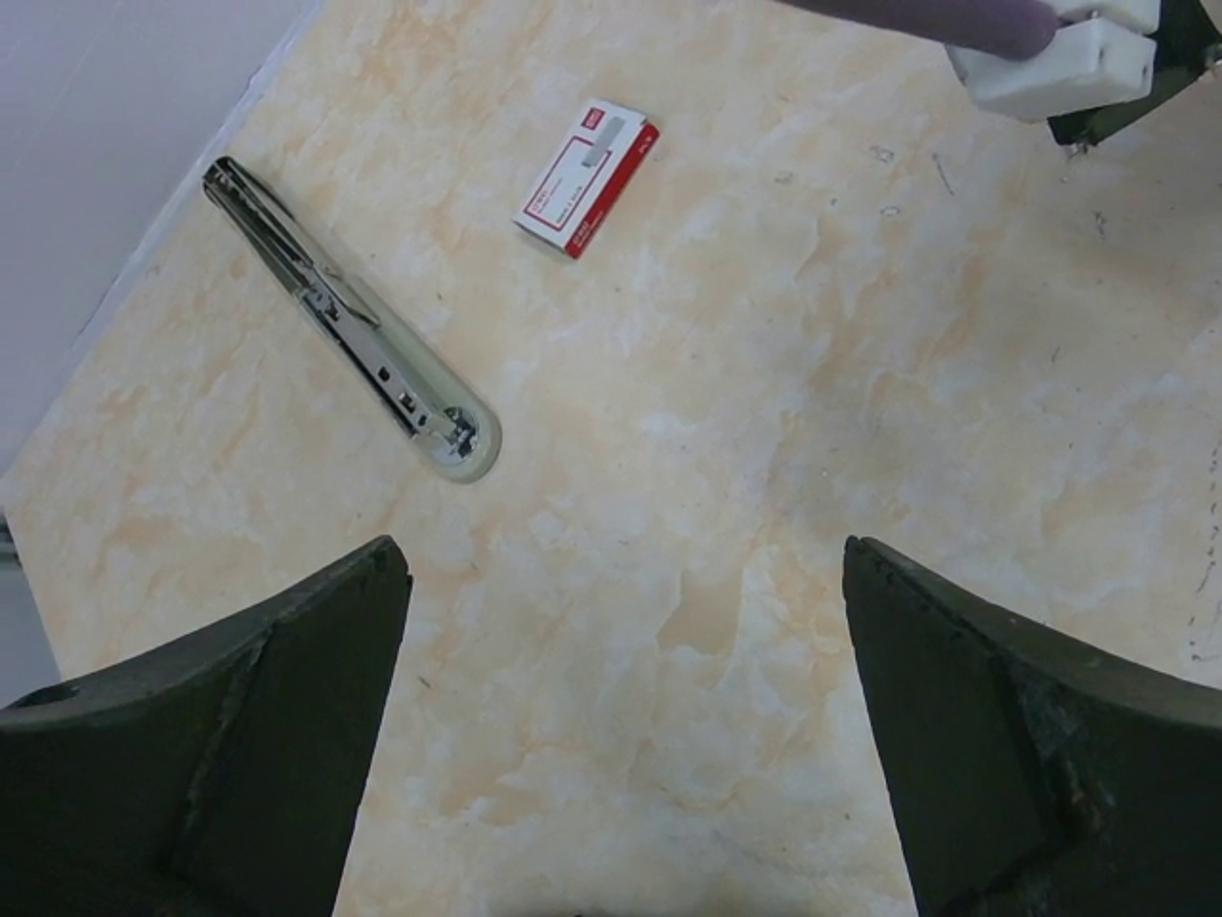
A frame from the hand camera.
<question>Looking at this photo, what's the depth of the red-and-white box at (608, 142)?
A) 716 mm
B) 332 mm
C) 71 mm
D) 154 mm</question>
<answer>B</answer>
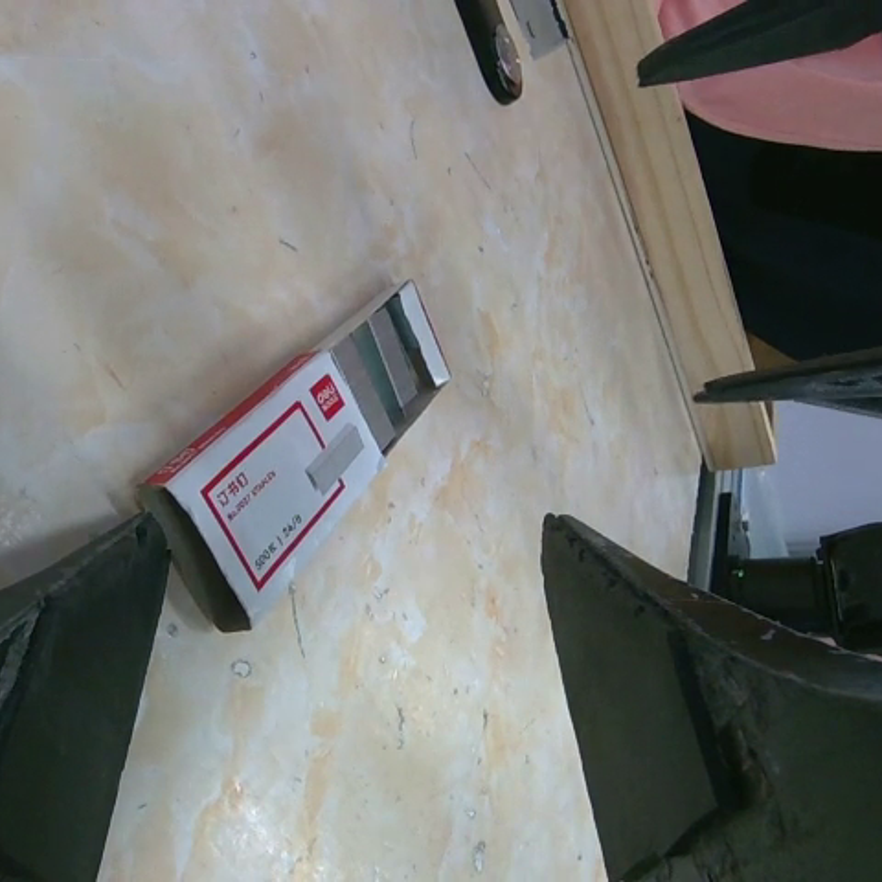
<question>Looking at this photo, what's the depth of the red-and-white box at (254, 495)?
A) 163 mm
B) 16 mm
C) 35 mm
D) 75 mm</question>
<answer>A</answer>
